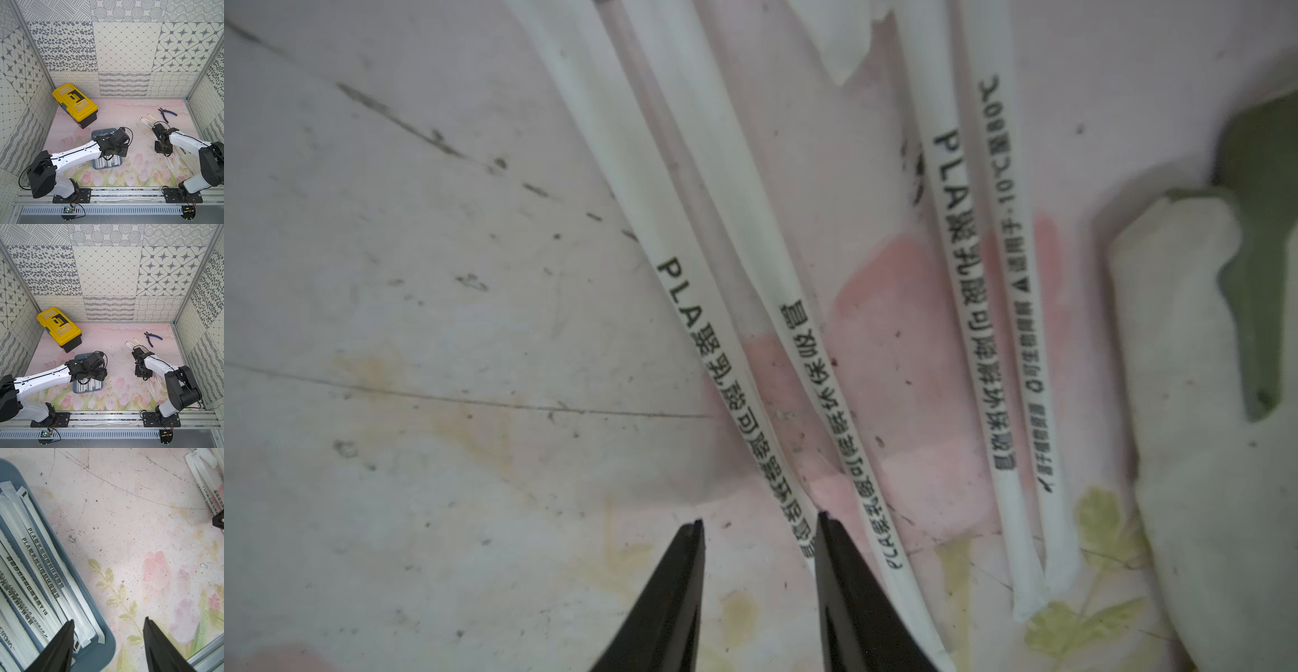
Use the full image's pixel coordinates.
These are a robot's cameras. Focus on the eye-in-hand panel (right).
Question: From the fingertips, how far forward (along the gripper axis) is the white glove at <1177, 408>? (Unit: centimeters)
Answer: 2.5

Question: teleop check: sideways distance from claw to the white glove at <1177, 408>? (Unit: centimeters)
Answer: right by 11.9

